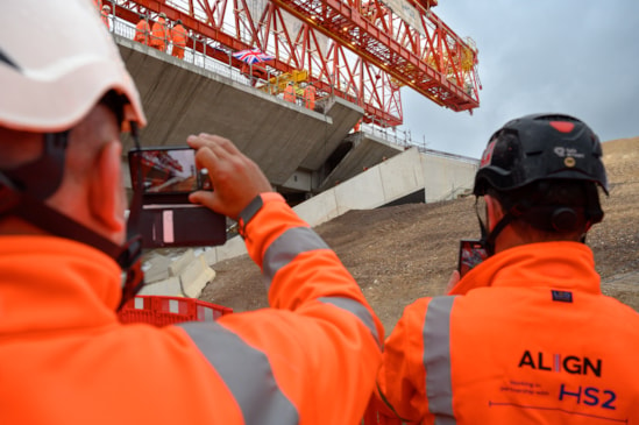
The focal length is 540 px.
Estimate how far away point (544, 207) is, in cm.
94.1
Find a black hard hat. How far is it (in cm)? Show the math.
Location: (540, 154)
Opposite edges: (480, 163), (601, 146)
Size in pixels = sqrt((601 - 480)^2 + (163 - 146)^2) = 122 px
Real size: about 22.0 cm
Distance from the camera = focal length * real size / size in pixels = 540 * 22.0 / 122 = 97.4 cm
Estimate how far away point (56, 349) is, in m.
0.461
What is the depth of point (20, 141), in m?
0.485
